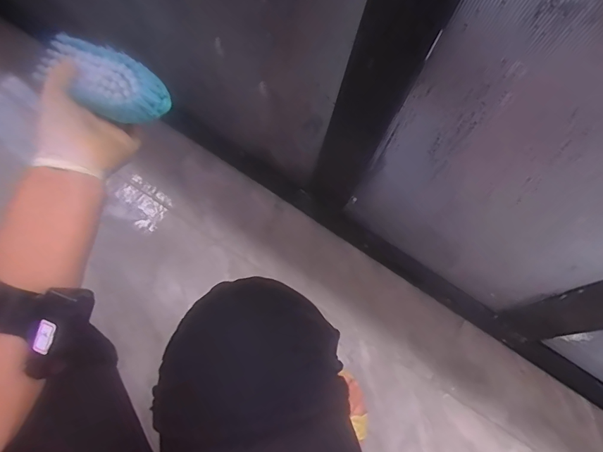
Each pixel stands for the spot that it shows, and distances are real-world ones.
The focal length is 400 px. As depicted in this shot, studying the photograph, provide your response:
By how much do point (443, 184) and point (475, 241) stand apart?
95 mm

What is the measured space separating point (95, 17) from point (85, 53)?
323 millimetres

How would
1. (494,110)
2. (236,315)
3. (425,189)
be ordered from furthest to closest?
(425,189) > (236,315) > (494,110)

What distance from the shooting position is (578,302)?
19.09 inches

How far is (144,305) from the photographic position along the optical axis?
651mm

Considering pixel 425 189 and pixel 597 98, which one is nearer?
pixel 597 98

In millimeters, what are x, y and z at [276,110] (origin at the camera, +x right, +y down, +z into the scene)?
(-34, -156, 540)

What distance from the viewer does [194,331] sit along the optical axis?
0.406m

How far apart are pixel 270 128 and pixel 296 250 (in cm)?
22.2

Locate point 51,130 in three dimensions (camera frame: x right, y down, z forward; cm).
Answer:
(-23.9, -9.1, 38.2)

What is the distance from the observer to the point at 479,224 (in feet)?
1.610

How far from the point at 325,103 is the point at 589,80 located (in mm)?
265

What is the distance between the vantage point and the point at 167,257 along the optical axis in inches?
25.84

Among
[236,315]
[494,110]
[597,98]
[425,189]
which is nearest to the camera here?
[597,98]

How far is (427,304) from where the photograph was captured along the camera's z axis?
0.692 metres

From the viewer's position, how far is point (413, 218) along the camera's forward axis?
567mm

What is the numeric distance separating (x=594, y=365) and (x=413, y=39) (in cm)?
54.2

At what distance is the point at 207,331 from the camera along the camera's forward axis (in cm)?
40.2

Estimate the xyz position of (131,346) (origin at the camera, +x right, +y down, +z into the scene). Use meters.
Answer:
(-0.274, 0.193, 0.643)

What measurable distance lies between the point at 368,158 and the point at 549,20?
257 mm

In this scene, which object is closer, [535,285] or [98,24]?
[535,285]

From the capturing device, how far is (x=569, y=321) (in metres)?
0.531

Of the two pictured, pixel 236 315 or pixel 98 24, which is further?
pixel 98 24
